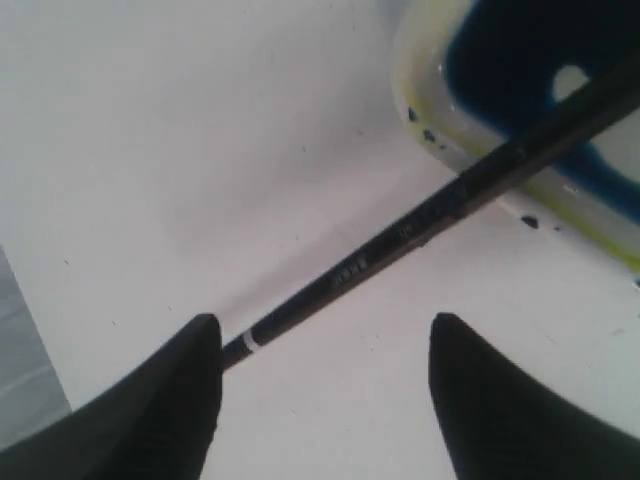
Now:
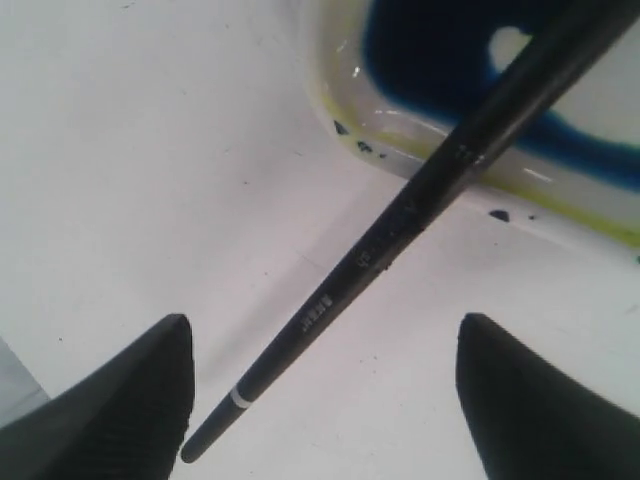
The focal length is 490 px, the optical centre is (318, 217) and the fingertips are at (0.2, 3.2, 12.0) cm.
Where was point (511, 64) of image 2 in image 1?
[567, 98]
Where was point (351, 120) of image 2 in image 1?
[423, 110]
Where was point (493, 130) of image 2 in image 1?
[547, 142]
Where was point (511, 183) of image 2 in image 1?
[545, 196]
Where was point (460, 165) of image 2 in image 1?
[514, 164]
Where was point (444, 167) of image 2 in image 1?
[500, 163]
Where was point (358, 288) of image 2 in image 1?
[394, 256]
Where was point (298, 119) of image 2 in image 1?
[371, 102]
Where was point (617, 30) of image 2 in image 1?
out of view
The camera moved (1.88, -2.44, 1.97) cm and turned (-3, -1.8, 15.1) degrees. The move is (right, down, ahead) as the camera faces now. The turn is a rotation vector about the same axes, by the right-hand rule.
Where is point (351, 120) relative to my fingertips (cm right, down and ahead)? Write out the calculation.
In image 1: (423, 110)
Lens distortion: small
With the camera's turn undone = (423, 110) rotated by (3, 1.8, -15.1) degrees = (405, 56)
Parallax in y = 56 - 120 = -64 px
Pixels from centre = 56 - 217 = -161 px
Depth = (focal length * move down - pixels from centre * move ahead) / parallax = (490 * (-2.44) - (-161) * 1.97) / (-64) = (-1195.6 - (-317.17)) / (-64) = -878.43 / (-64) = 13.7 cm
Right of the camera = (x - centre x) * depth / focal length = (351 - 318) * 13.7 / 490 = 0.9 cm
Down from the camera = (y - centre y) * depth / focal length = (120 - 217) * 13.7 / 490 = -2.7 cm
From the fingertips = (right, down, depth) - fingertips = (0.9, -2.7, 13.7) - (0.2, 3.2, 12.0) = (0.7, -5.9, 1.7) cm
Between the fingers? no
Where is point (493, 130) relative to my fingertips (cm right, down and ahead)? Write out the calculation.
In image 1: (547, 142)
Lens distortion: small
With the camera's turn undone = (547, 142) rotated by (3, 1.8, -15.1) degrees = (537, 54)
Parallax in y = 54 - 130 = -76 px
Pixels from centre = 54 - 217 = -163 px
Depth = (focal length * move down - pixels from centre * move ahead) / parallax = (490 * (-2.44) - (-163) * 1.97) / (-76) = (-1195.6 - (-321.11)) / (-76) = -874.49 / (-76) = 11.5 cm
Right of the camera = (x - centre x) * depth / focal length = (493 - 318) * 11.5 / 490 = 4.1 cm
Down from the camera = (y - centre y) * depth / focal length = (130 - 217) * 11.5 / 490 = -2.0 cm
From the fingertips = (right, down, depth) - fingertips = (4.1, -2.0, 11.5) - (0.2, 3.2, 12.0) = (3.9, -5.2, -0.5) cm
Between the fingers? no
